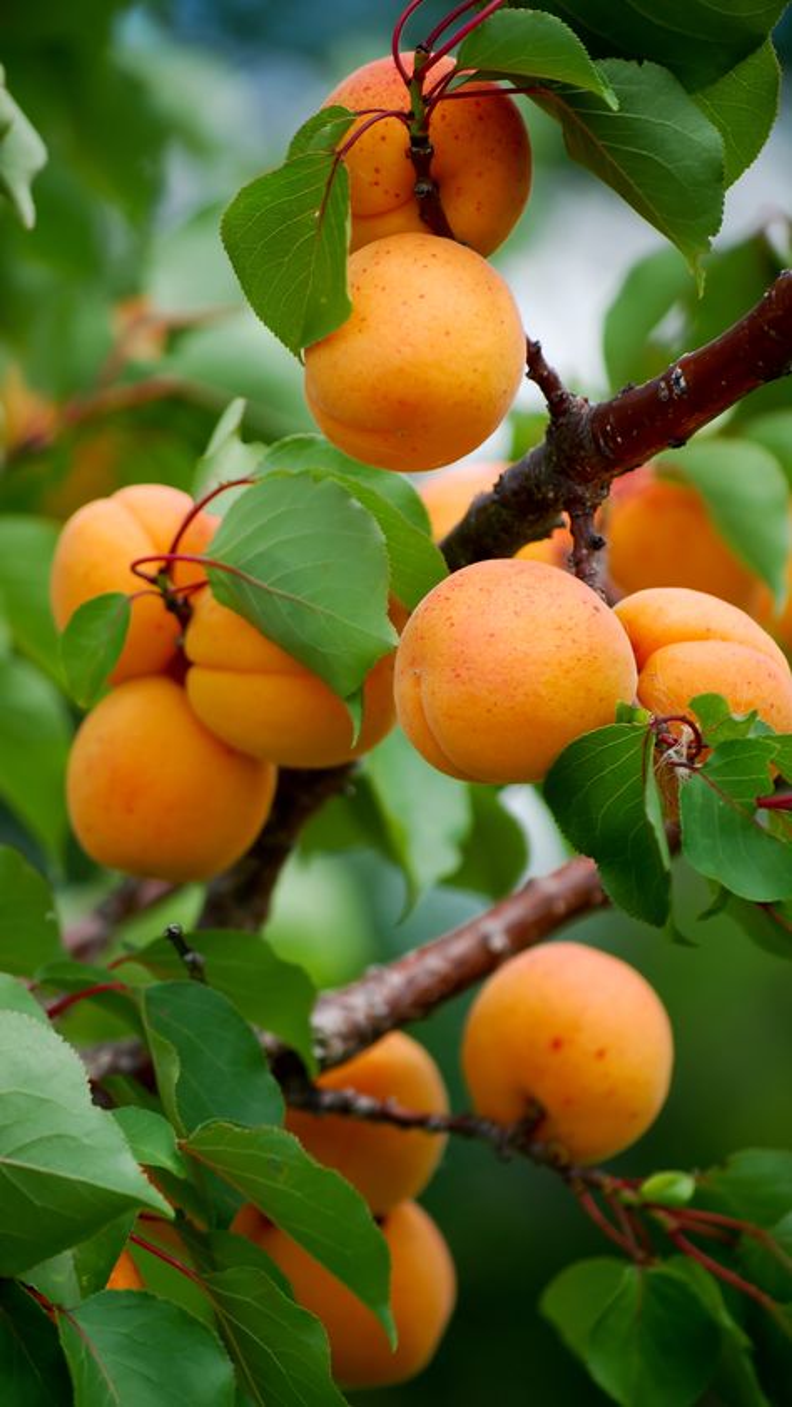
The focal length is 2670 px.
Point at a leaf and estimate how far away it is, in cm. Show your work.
Pixel: (296, 236)
Edges: (284, 345), (311, 119)
Span in the image = sqrt((311 - 284)^2 + (345 - 119)^2) = 228 px
Real span: about 4.6 cm
Distance = focal length * real span / span in the image = 2670 * 4.6 / 228 = 53.9 cm
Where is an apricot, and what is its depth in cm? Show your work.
Pixel: (508, 670)
Edges: (401, 724), (615, 617)
Span in the image = sqrt((615 - 401)^2 + (724 - 617)^2) = 239 px
Real span: about 4.7 cm
Distance = focal length * real span / span in the image = 2670 * 4.7 / 239 = 52.5 cm
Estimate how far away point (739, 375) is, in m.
0.524
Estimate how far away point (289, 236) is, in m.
0.544
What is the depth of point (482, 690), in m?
0.516
